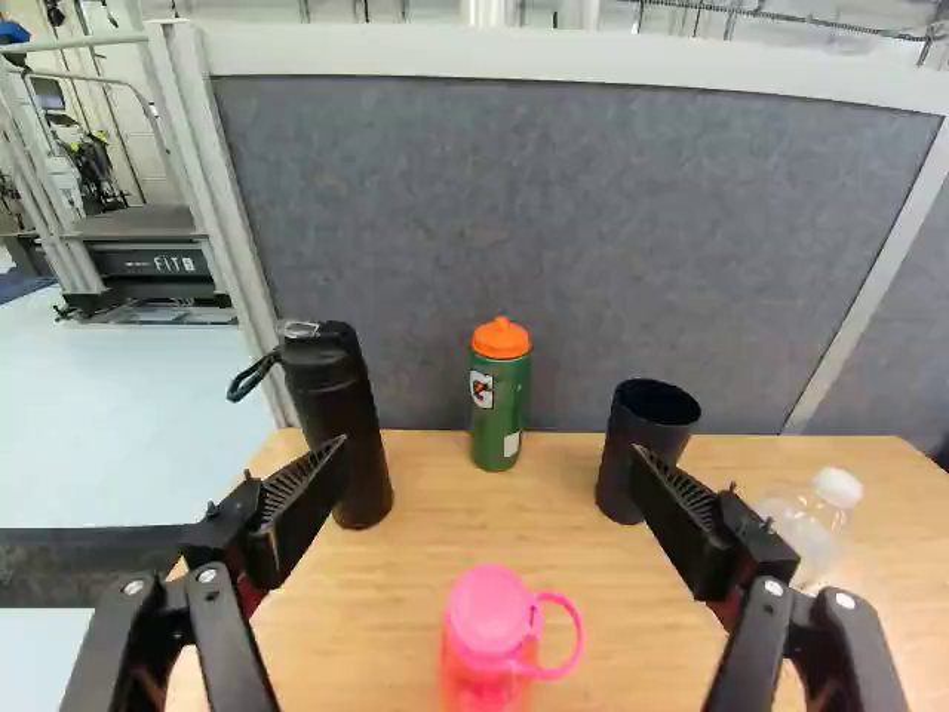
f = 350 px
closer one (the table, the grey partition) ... The table
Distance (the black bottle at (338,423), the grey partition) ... 373 mm
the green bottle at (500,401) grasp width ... 73 mm
